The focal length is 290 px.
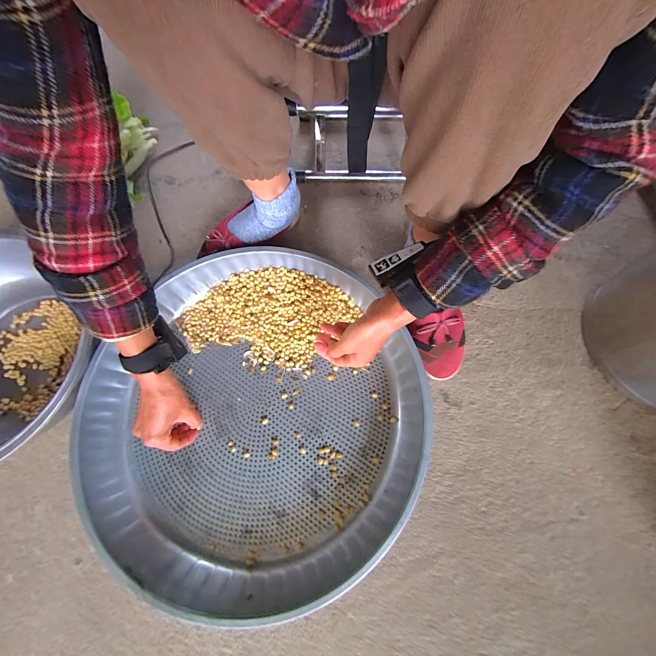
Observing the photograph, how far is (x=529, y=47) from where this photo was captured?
0.447ft

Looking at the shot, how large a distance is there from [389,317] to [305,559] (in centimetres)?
35.3

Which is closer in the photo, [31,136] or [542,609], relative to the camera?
[31,136]

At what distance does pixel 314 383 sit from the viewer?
1.552 feet

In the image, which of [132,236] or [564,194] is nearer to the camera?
[564,194]

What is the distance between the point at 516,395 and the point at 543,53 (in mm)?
441

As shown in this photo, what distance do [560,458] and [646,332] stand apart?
0.208 m

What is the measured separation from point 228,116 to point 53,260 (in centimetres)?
20.5

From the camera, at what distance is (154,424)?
14.78 inches

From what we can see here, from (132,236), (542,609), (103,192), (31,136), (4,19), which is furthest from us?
(542,609)

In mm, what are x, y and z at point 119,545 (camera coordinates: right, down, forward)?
(-265, 276, 362)

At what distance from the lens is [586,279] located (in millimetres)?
511

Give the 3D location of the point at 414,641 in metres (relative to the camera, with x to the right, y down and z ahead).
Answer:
(0.112, 0.407, 0.370)

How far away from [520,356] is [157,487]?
607 mm

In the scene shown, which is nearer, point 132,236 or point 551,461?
point 132,236

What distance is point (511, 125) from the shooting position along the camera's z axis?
17.9 cm

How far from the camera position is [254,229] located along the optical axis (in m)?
0.488

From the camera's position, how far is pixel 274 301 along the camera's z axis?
49.8 centimetres

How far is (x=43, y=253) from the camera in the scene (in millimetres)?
259

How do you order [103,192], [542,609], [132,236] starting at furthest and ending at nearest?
[542,609] → [132,236] → [103,192]

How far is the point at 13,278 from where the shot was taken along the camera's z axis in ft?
1.609

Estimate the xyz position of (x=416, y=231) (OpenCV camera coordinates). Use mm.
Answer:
(120, -131, 387)

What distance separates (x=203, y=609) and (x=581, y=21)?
58.0cm
